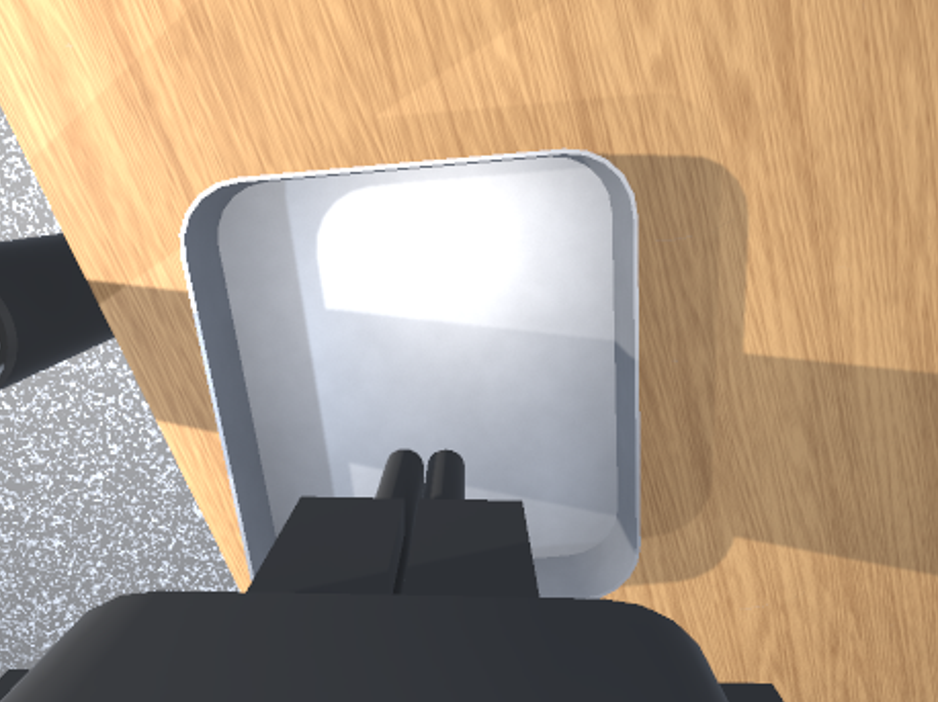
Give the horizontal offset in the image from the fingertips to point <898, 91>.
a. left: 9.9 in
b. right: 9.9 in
b. right: 9.9 in

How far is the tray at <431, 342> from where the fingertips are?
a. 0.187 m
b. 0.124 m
a. 0.187 m

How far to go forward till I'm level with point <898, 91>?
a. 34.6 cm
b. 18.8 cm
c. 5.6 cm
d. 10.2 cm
b. 18.8 cm

